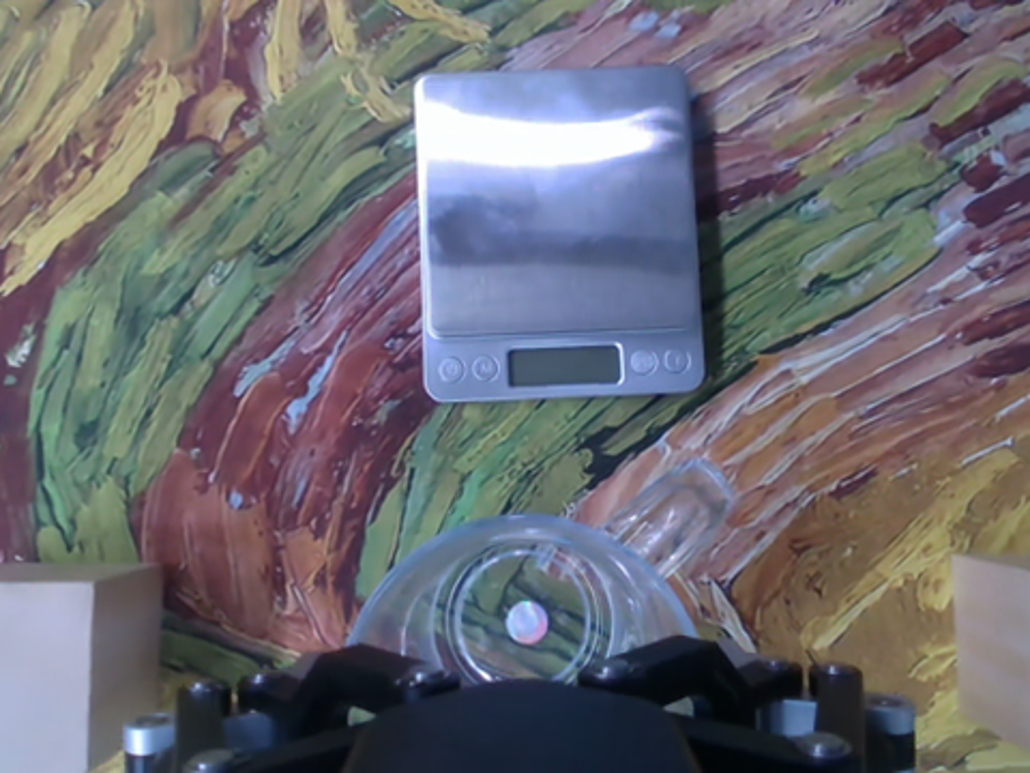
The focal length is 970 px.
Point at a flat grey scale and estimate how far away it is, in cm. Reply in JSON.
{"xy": [558, 228], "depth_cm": 36.6}
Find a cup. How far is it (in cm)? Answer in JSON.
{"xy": [526, 610], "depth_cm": 35.8}
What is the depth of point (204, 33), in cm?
38.2
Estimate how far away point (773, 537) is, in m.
0.367
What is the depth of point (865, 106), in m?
0.383
